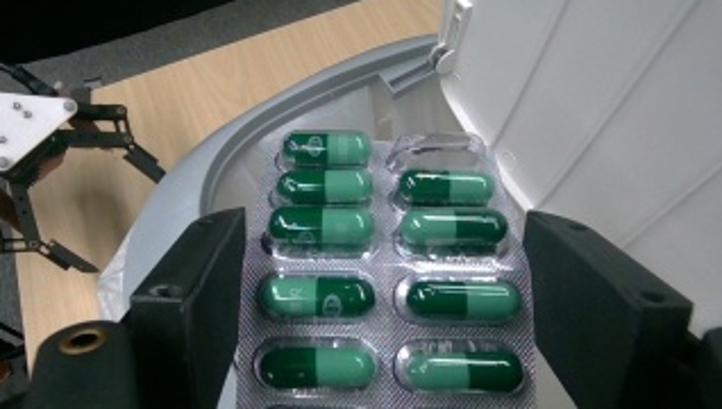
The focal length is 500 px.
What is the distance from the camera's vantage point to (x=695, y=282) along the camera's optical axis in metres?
0.157

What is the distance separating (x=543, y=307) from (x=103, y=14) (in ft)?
4.645

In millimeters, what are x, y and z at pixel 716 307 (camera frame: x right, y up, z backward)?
(108, -31, -154)

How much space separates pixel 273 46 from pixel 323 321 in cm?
51.6

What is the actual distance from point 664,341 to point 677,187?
0.102 m

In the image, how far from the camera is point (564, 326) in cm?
8.2

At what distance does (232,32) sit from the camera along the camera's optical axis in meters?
1.349

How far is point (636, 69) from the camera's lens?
145 mm

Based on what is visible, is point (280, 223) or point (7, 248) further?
point (7, 248)

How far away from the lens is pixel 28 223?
33.9 centimetres

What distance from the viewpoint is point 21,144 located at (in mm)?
301

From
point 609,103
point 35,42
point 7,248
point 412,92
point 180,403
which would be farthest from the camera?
point 35,42

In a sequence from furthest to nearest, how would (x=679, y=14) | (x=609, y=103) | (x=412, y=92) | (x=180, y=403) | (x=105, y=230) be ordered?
(x=105, y=230), (x=412, y=92), (x=609, y=103), (x=679, y=14), (x=180, y=403)

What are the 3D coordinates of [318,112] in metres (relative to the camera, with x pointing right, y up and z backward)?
(-0.019, 0.040, -0.216)

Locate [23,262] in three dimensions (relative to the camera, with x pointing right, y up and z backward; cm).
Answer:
(-30.9, -5.3, -43.4)

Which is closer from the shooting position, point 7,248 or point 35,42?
point 7,248

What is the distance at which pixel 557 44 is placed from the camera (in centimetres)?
16.6

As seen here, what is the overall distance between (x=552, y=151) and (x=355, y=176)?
12.0 centimetres

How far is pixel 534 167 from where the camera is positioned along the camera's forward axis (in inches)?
7.94

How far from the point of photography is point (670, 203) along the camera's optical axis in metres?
0.154

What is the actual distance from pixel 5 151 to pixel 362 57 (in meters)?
0.241

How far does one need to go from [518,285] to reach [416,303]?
0.019m

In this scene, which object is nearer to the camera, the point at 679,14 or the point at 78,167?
the point at 679,14
